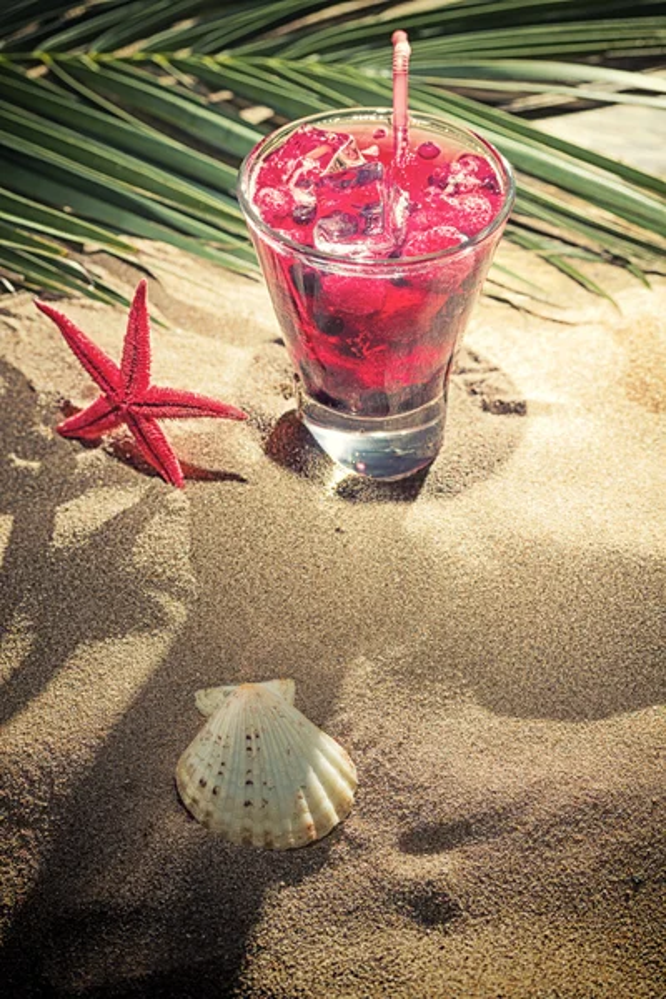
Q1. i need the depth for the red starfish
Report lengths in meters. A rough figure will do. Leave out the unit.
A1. 0.48

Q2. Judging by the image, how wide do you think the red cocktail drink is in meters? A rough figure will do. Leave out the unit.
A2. 0.07

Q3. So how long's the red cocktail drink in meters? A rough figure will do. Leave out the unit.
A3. 0.11

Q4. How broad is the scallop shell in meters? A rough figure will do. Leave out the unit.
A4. 0.05

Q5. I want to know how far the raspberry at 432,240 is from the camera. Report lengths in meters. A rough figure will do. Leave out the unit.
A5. 0.44

